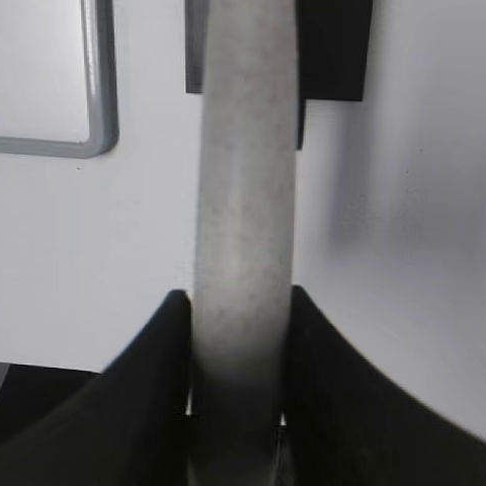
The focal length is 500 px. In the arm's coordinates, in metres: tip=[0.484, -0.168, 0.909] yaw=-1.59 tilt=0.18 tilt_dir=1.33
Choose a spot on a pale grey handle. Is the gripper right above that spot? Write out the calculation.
Pale grey handle: pixel (246, 204)
Spot straight below the gripper: (235, 328)
Offset right in the picture: about 0.006 m
Offset up in the picture: about 0.040 m
Picture right, in the arm's axes = (cos(yaw), sin(yaw)) = (cos(-1.59), sin(-1.59)) = (-0.019, -1.000)
Picture up, in the arm's axes = (-sin(yaw), cos(yaw)) = (1.000, -0.019)
Move = offset right * picture right + offset up * picture up = 0.006 * (-0.019, -1.000) + 0.040 * (1.000, -0.019) = (0.040, -0.007) m
Target = tip + move = (0.484, -0.168) + (0.040, -0.007) = (0.524, -0.175) m
Length of the move = sqrt(0.040^2 + (-0.007)^2) = 0.041 m
Lined up (within 0.02 m)? 0.041 >= 0.02, so no
